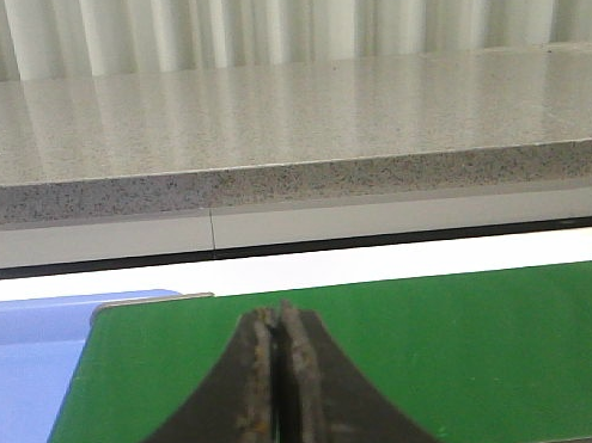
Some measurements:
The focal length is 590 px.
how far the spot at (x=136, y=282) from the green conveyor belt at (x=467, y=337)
0.306 m.
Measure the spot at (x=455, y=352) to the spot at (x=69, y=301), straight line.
0.283 m.
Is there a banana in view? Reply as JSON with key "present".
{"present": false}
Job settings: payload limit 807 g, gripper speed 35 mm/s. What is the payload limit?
807 g
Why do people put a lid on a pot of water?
A lid traps heat so the water boils faster.
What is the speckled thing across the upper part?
It is a stone-look countertop with a speckled front edge.
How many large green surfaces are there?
Just one
